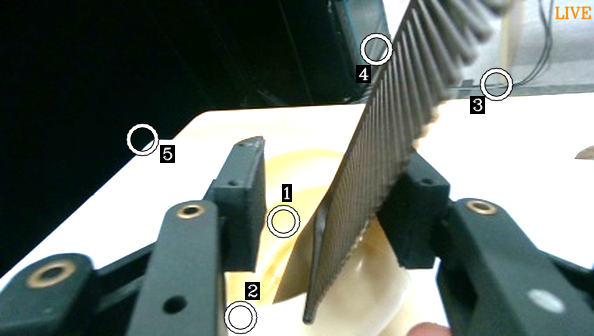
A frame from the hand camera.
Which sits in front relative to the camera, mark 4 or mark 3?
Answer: Mark 3.
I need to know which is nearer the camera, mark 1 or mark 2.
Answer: Mark 2.
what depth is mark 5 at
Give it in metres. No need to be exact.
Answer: Approx. 1.15 m.
